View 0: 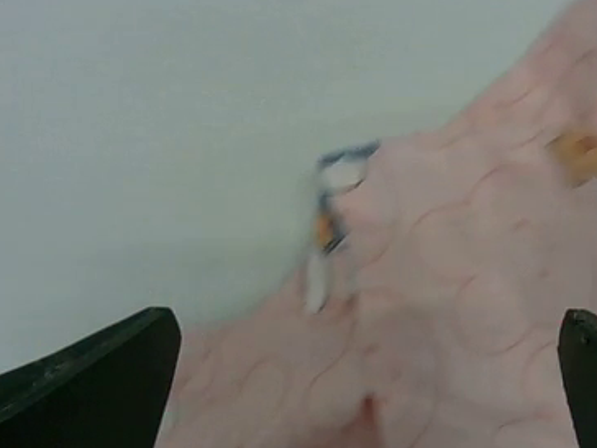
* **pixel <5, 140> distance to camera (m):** 0.388
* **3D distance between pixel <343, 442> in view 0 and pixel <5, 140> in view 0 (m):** 0.256
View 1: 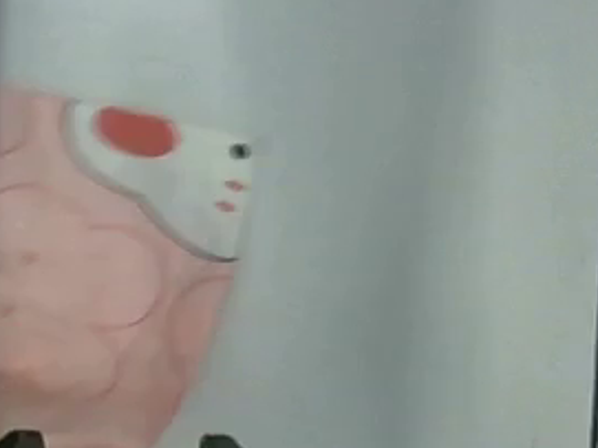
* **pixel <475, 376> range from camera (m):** 0.284
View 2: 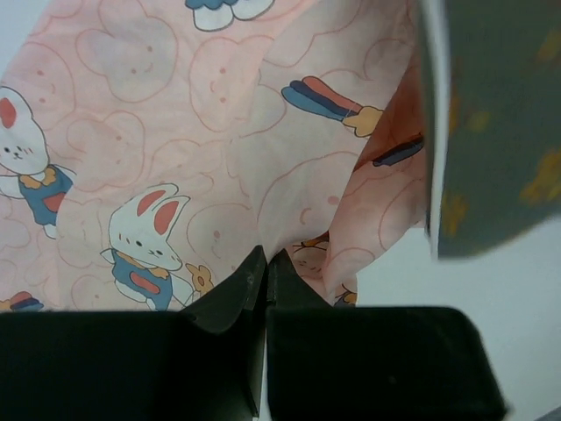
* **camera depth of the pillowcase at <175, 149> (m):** 0.255
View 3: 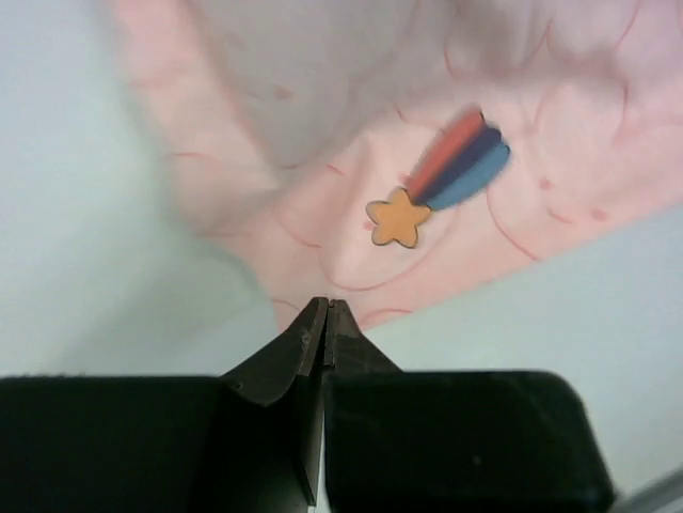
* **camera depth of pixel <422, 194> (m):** 0.156
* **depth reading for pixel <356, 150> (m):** 0.156
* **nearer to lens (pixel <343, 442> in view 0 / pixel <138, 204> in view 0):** pixel <343, 442> in view 0
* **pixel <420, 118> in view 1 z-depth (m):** 0.258
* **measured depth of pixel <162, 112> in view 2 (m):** 0.251
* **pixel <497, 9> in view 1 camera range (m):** 0.251
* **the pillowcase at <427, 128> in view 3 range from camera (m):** 0.151
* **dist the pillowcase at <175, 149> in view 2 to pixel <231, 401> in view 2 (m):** 0.218
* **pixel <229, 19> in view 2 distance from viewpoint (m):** 0.224
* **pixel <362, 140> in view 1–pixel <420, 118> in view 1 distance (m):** 0.017
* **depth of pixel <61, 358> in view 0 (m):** 0.115
